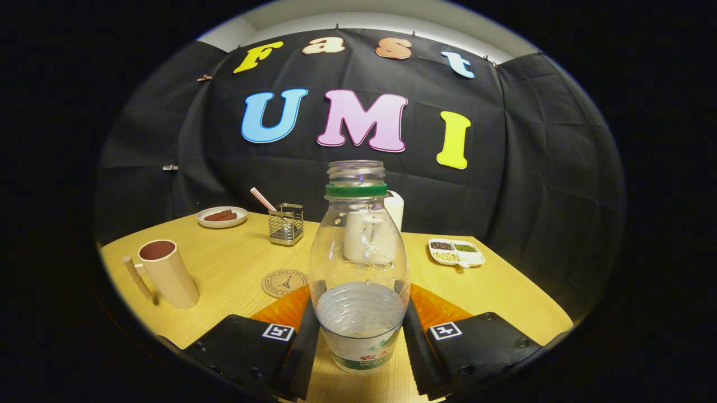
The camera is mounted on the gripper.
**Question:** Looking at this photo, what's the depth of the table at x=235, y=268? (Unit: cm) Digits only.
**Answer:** 29.0

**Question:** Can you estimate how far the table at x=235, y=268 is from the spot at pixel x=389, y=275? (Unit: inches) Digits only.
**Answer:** 13.9

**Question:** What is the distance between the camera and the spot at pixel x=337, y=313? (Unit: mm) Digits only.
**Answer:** 86

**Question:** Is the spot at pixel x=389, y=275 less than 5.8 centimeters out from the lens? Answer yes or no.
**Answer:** no

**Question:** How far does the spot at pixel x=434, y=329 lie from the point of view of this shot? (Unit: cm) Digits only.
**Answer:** 6.5

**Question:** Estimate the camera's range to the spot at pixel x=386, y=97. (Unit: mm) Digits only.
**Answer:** 625

